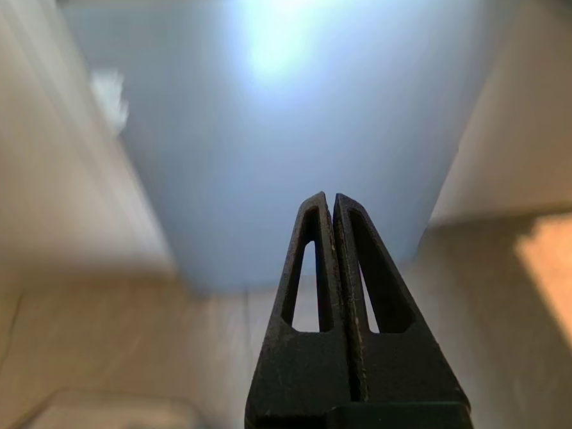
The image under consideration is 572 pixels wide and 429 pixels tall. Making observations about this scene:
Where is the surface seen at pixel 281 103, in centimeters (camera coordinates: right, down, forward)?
(-0.7, -17.6, 66.4)

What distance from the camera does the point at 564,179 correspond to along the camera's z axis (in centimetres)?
106.4

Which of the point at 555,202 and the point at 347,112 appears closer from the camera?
the point at 347,112

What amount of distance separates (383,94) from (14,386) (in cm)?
107.2

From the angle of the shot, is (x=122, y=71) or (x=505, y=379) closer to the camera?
(x=122, y=71)

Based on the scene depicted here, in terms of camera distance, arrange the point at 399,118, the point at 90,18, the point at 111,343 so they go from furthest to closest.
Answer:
the point at 111,343
the point at 399,118
the point at 90,18

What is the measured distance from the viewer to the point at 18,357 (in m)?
1.052

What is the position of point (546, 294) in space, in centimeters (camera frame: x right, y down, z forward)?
(69.3, 21.4, 108.7)

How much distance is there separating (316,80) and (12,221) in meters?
0.718

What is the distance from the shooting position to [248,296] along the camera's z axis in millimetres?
1128

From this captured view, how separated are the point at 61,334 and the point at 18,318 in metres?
0.132

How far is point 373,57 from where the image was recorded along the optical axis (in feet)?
2.044

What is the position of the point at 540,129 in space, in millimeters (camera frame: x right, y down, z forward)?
(558, -187, 901)

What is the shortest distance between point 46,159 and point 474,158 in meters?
0.893

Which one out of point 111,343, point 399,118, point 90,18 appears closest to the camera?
point 90,18

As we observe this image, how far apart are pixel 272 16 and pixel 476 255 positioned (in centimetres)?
91.4

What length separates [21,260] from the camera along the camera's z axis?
1.011 meters

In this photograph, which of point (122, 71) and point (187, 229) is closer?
point (122, 71)

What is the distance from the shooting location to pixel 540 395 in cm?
93.7

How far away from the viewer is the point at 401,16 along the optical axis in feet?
1.905

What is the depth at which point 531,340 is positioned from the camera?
1017 mm

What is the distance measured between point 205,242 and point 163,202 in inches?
6.25

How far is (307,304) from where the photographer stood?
3.591 feet
